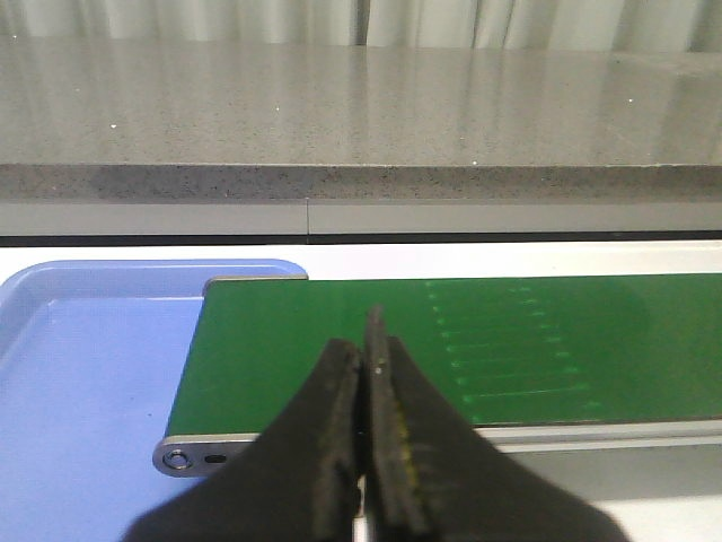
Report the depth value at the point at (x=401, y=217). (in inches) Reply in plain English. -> 24in or so.
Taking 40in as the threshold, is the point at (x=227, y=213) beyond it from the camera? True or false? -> false
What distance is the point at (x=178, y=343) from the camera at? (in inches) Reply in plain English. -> Roughly 18in from the viewpoint.
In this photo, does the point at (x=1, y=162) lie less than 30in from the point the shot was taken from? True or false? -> true
